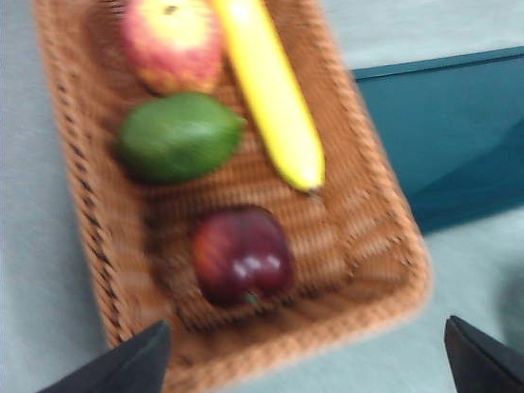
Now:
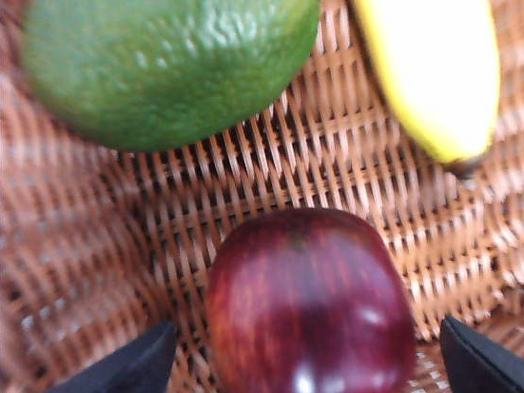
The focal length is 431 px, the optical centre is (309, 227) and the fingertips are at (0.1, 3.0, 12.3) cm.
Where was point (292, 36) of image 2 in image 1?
[230, 135]
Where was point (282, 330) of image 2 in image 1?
[230, 247]
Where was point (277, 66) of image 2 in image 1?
[223, 145]
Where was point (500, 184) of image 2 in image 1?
[340, 211]
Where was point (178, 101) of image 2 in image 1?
[182, 155]
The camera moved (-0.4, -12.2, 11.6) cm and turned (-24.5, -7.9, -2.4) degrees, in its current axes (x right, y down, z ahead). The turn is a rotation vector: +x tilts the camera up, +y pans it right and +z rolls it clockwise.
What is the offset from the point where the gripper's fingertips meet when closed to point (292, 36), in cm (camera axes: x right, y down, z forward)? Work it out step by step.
Same point in image 1: (230, 135)
Lens distortion: small
Without the rotation = (230, 135) rotated by (24.5, 7.9, 2.4) degrees = (290, -92)
Disparity in y = -92 - 36 = -128 px
Pixels from centre = -92 - 227 = -319 px
Depth = (focal length · move down - pixels from centre · move ahead) / disparity = (431 · (-12.2) - (-319) · 11.6) / (-128) = (-5258.2 - (-3700.4)) / (-128) = -1557.8 / (-128) = 12.2 cm
Right of the camera = (x - centre x) · depth / focal length = (292 - 309) · 12.2 / 431 = -0.5 cm
Down from the camera = (y - centre y) · depth / focal length = (36 - 227) · 12.2 / 431 = -5.4 cm
Offset = (right, down, depth) - fingertips = (-0.5, -5.4, 12.2) - (0.1, 3.0, 12.3) = (-0.6, -8.4, -0.1) cm
Is that point where the fingertips would close? no
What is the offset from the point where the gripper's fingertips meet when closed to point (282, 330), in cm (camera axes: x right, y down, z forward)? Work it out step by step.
Same point in image 1: (230, 247)
Lens distortion: small
Without the rotation = (230, 247) rotated by (24.5, 7.9, 2.4) degrees = (291, 53)
Disparity in y = 53 - 330 = -277 px
Pixels from centre = 53 - 227 = -174 px
Depth = (focal length · move down - pixels from centre · move ahead) / disparity = (431 · (-12.2) - (-174) · 11.6) / (-277) = (-5258.2 - (-2018.4)) / (-277) = -3239.8 / (-277) = 11.7 cm
Right of the camera = (x - centre x) · depth / focal length = (282 - 309) · 11.7 / 431 = -0.7 cm
Down from the camera = (y - centre y) · depth / focal length = (330 - 227) · 11.7 / 431 = 2.8 cm
Offset = (right, down, depth) - fingertips = (-0.7, 2.8, 11.7) - (0.1, 3.0, 12.3) = (-0.8, -0.2, -0.6) cm
Is that point where the fingertips would close? yes
